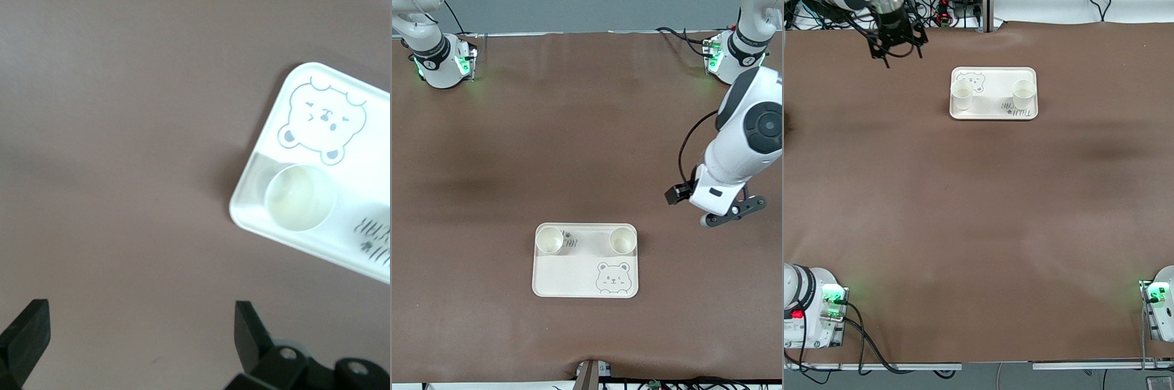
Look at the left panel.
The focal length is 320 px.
<question>How far from the tips of my gripper is the tray near (387, 155)? Reply in plain English.</question>
<answer>Something like 40.4 centimetres.</answer>
